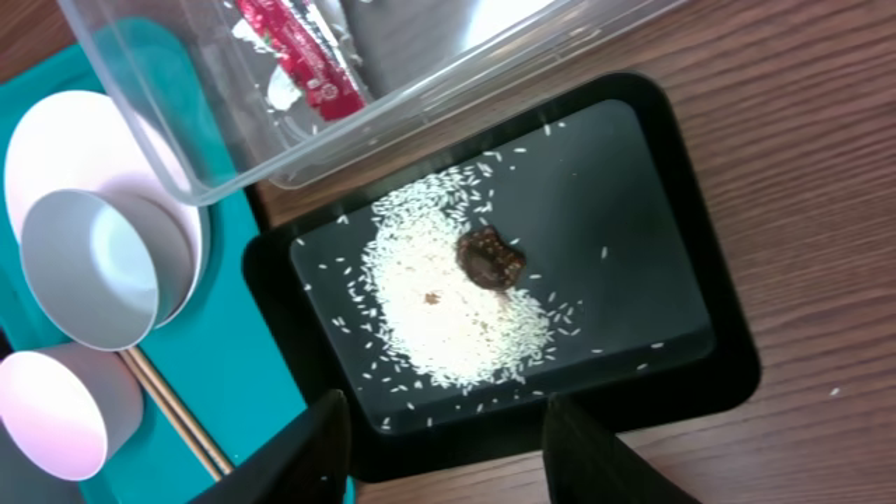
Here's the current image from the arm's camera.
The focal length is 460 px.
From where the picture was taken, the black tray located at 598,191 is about 26.6 cm away.
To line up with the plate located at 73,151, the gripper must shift left.
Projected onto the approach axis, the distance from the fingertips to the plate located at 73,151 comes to 28.1 cm.
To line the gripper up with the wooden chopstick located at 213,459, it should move 20.7 cm to the left and 26.6 cm down.
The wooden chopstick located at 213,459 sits 40.2 cm from the camera.
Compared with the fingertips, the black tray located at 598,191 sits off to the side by 8.9 cm to the right.
